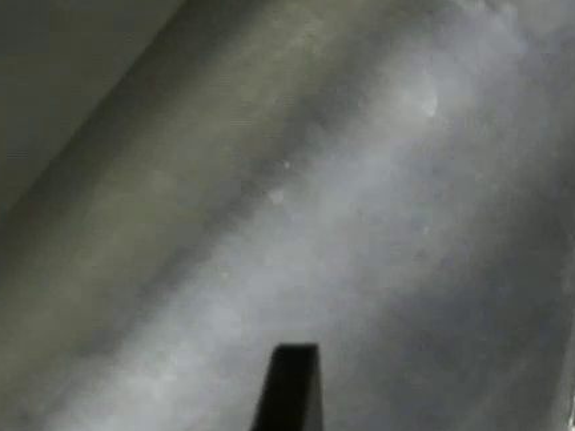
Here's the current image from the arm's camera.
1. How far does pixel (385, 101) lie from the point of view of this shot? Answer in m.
It's roughly 0.212 m from the lens.
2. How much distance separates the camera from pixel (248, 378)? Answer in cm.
I'd estimate 23.3 cm.
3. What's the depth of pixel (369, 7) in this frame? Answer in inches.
The depth is 8.2 in.
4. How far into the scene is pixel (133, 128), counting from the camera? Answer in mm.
Around 220 mm.
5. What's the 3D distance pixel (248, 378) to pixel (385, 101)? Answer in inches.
Close to 2.9 in.
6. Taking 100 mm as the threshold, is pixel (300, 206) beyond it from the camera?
yes
